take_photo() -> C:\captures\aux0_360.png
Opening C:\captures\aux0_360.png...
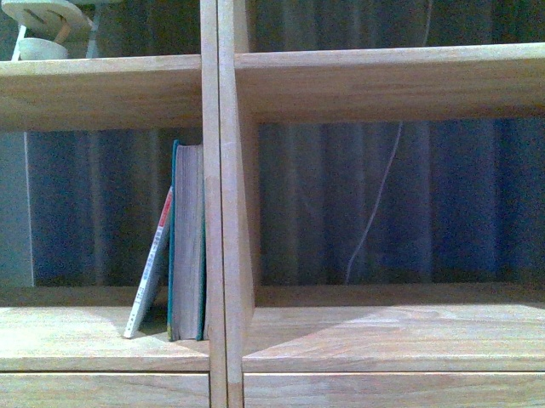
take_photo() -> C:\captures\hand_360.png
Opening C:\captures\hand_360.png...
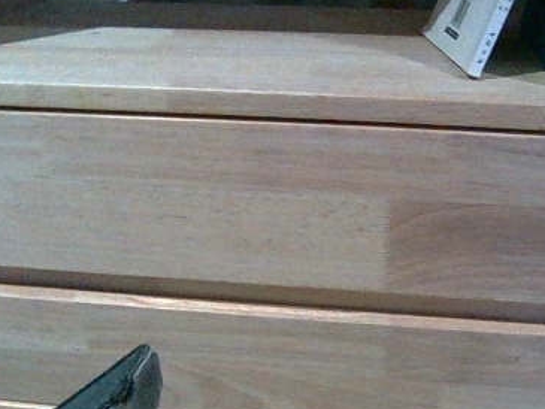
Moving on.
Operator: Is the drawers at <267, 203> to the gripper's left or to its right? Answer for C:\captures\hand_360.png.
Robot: left
